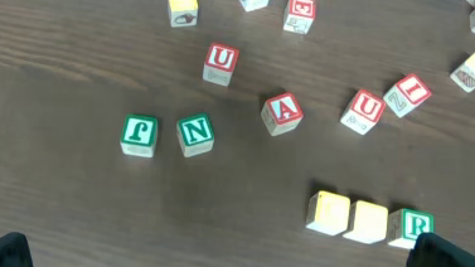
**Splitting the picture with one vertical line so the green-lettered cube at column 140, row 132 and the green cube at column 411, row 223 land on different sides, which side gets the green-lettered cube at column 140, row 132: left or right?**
left

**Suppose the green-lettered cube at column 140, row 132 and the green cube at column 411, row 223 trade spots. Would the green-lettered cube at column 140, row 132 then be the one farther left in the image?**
no

